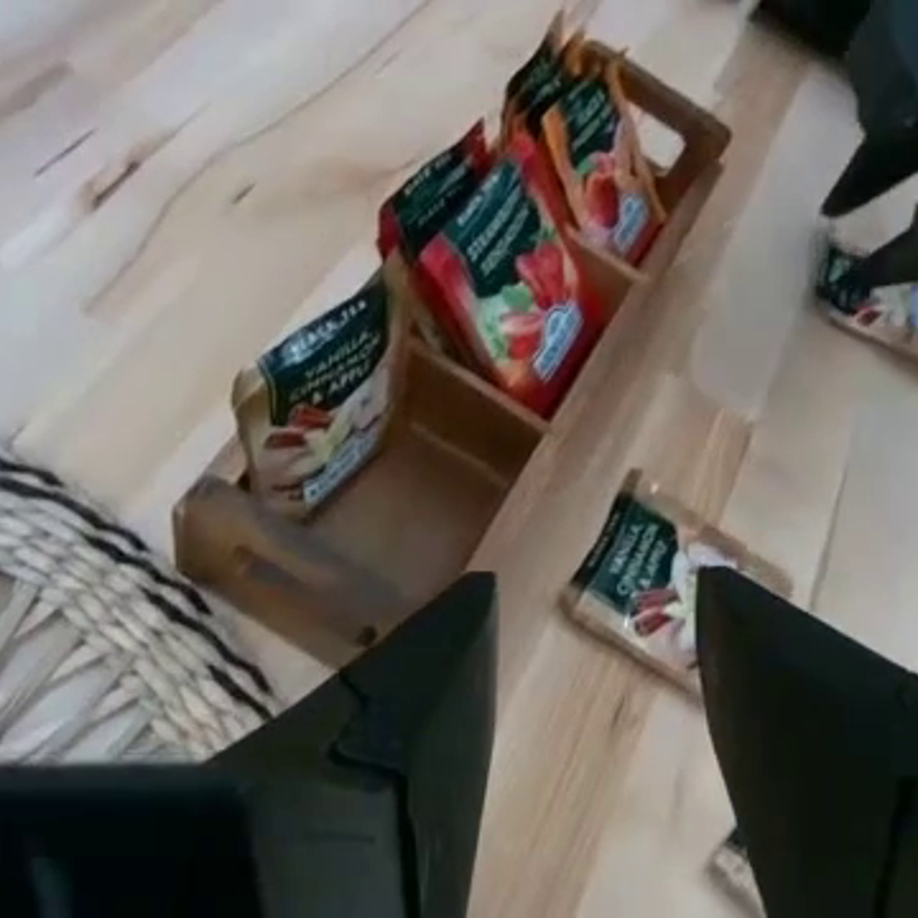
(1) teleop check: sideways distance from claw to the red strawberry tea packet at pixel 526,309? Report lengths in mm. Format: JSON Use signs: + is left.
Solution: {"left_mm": 11}
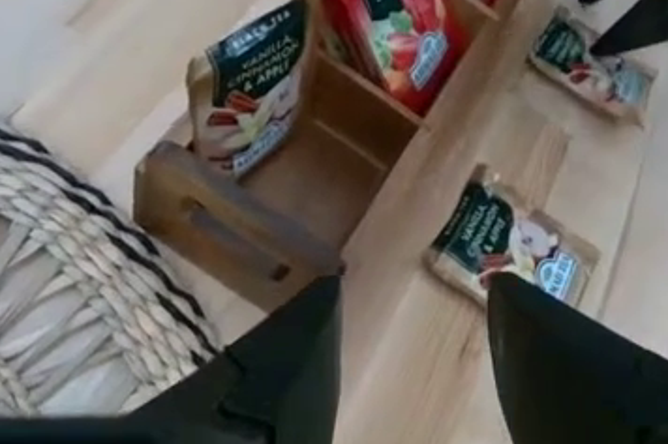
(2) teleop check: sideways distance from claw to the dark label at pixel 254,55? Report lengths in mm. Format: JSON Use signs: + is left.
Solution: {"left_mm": 45}
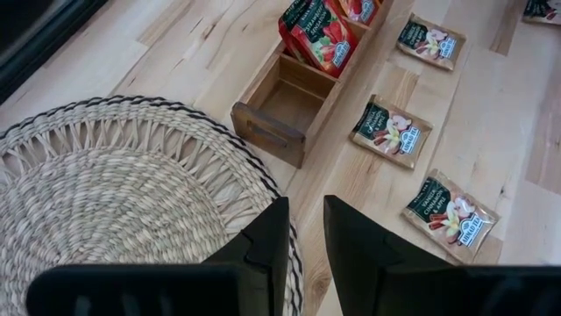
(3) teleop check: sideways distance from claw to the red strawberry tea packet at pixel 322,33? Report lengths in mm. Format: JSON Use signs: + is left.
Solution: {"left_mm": -29}
